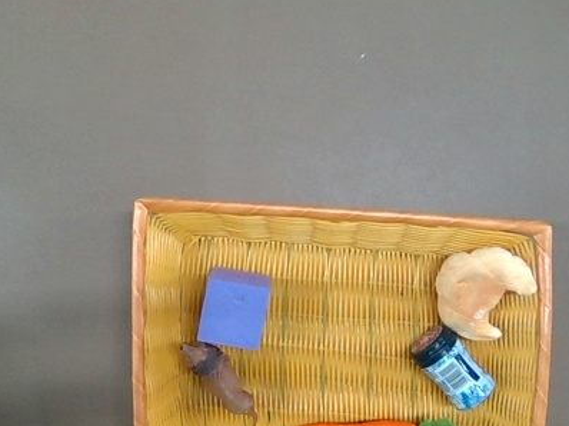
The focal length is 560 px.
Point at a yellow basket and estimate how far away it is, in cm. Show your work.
Location: (352, 273)
Opposite edges: (133, 347), (548, 369)
Apparent size = √((548 - 133)² + (369 - 347)²) = 416 px
True size ≈ 39.6 cm
Depth = focal length × true size / apparent size = 560 × 39.6 / 416 = 53.3 cm
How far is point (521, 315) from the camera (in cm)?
53.9
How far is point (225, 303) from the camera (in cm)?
51.8
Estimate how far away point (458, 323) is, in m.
0.55
